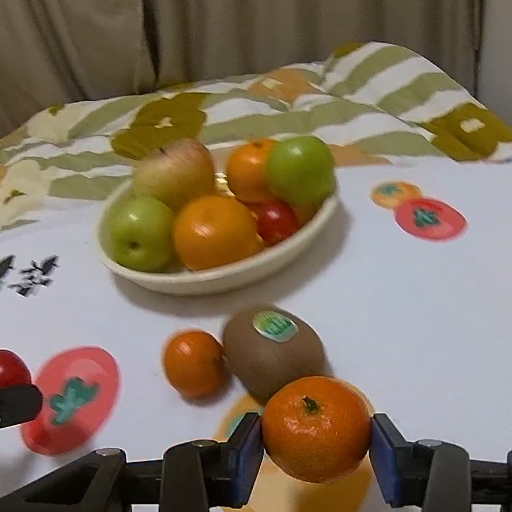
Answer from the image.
Pulling the small red tomato at (2,370) to centre it in the picture: is the leading edge its right or left side?
Right
If this image were rotated a full 360 degrees, on which side of the green fruit at (301,164) would the small red tomato at (2,370) be, left or right?
Left
If the robot must leave behind whichever item appears nearer the top of the photo, which of the small red tomato at (2,370) or the green fruit at (301,164) does it take?
The small red tomato
